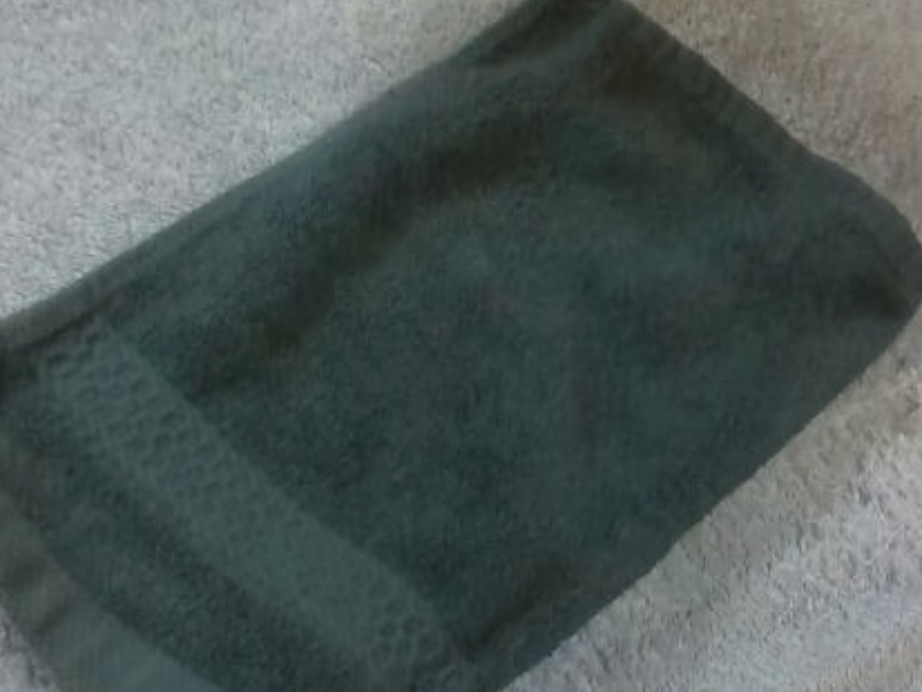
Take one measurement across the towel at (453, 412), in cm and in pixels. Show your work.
True span ≈ 14.3 cm
Edge pixels: (270, 168), (599, 607)
Span in the image = √((599 − 270)² + (607 − 168)²) = 549 px
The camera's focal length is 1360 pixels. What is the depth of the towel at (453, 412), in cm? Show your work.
Distance = focal length × true span / span in the image = 1360 × 14.3 / 549 = 35.4 cm
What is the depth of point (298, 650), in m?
0.31
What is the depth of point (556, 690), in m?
0.35
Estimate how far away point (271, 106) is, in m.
0.37
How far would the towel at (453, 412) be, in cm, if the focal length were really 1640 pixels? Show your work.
Distance = focal length × true span / span in the image = 1640 × 14.3 / 549 = 42.7 cm
